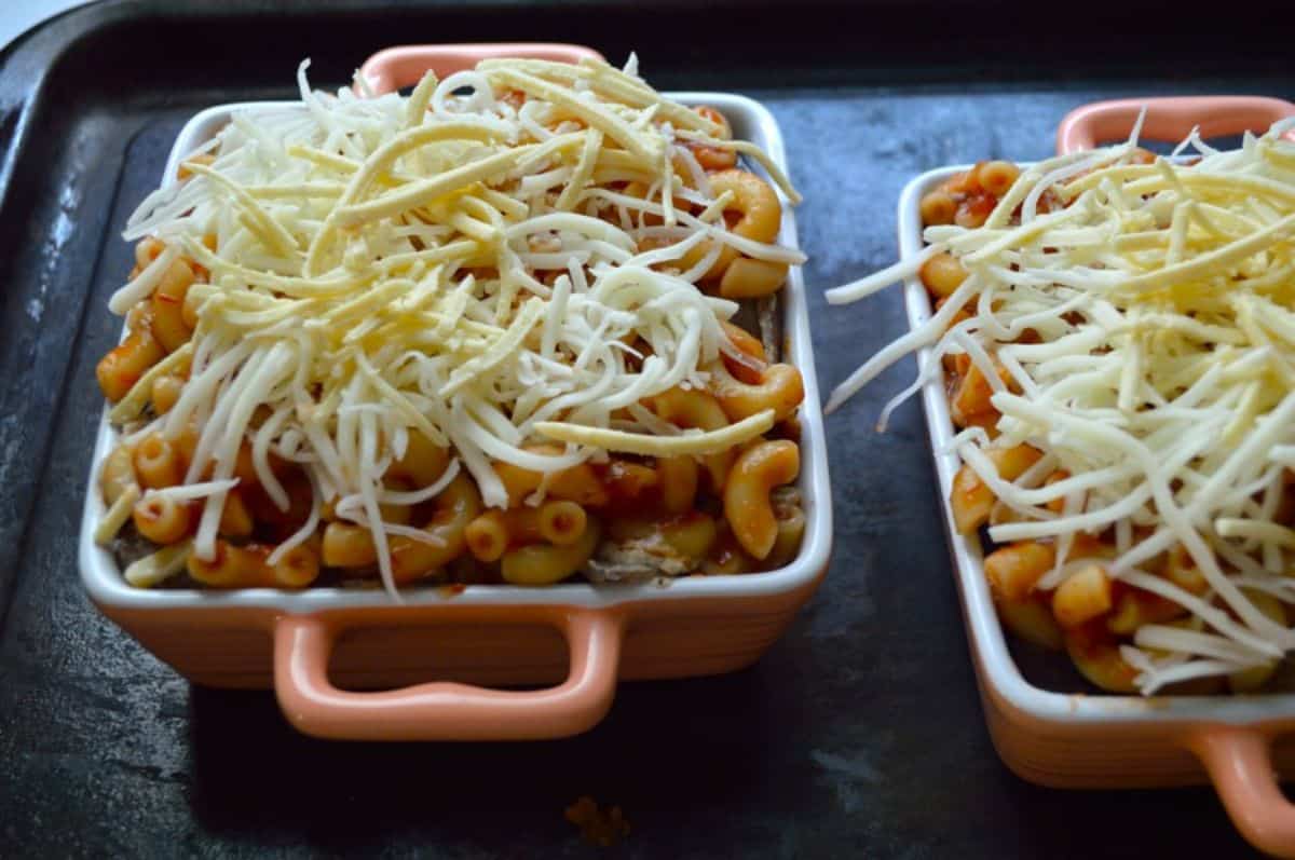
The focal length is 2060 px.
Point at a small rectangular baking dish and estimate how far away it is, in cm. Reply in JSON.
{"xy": [478, 619], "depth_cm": 33.8}
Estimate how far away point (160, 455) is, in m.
0.340
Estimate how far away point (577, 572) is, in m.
0.343
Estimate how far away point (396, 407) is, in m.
0.334
